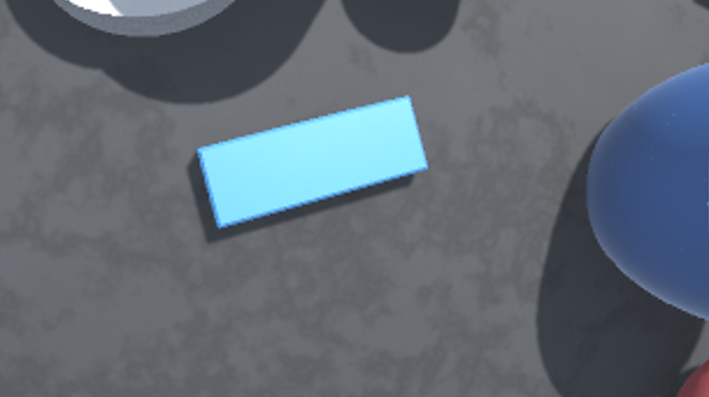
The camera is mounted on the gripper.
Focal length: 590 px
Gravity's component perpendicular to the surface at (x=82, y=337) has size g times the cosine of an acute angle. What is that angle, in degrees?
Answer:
0
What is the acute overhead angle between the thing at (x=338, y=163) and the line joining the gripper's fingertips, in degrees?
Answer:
15
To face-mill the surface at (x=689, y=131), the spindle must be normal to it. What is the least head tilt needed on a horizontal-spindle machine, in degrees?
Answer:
1
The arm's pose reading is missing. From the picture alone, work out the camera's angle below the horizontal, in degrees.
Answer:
73
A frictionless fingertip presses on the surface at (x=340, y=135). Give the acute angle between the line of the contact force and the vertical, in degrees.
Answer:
0
